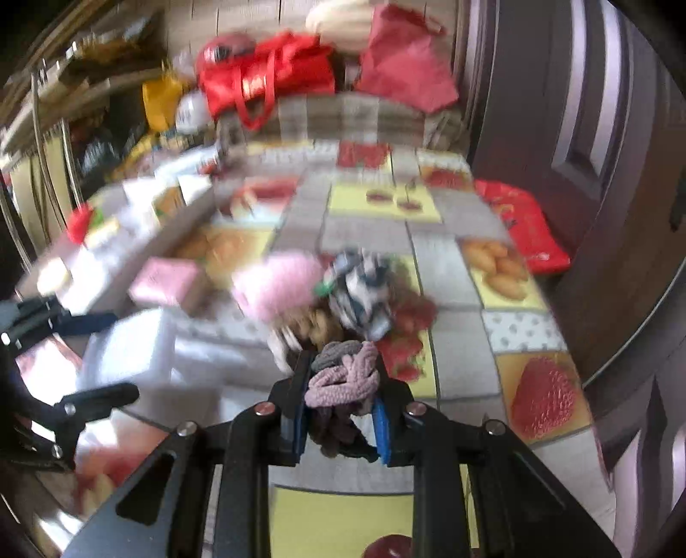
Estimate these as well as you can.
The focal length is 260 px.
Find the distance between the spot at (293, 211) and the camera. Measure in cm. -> It's about 34.0 cm away.
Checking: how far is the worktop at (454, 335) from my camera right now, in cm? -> The camera is 20.4 cm from the worktop at (454, 335).
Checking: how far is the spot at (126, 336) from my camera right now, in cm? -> The camera is 12.5 cm from the spot at (126, 336).
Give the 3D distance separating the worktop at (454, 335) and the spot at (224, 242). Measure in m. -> ~0.265 m
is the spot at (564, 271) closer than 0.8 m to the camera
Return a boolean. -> True
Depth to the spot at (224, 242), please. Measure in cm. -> 28.9 cm from the camera.
